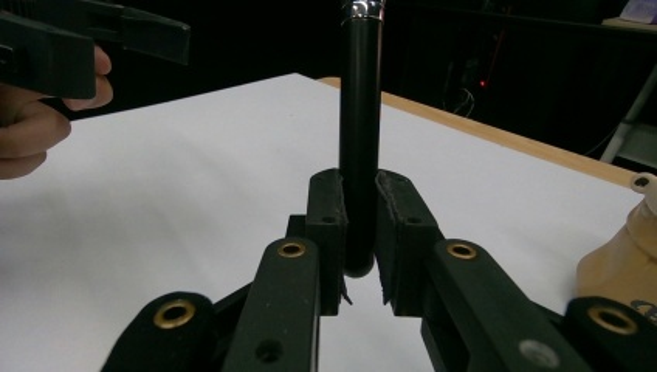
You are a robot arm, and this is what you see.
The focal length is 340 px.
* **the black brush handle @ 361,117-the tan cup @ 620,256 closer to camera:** the black brush handle
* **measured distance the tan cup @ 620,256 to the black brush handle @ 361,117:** 186 millimetres
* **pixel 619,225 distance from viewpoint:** 282 millimetres
